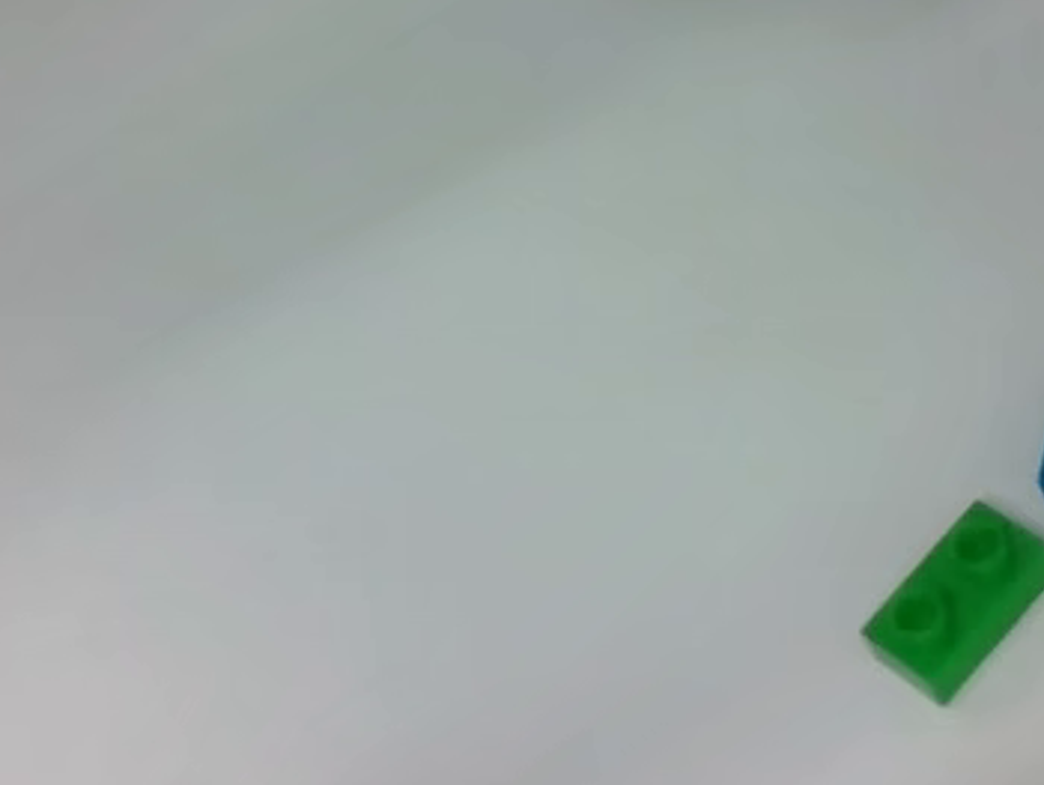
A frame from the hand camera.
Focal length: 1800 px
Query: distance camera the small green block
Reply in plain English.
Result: About 29.7cm from the camera.
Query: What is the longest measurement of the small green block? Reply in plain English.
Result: Around 3.2cm long.
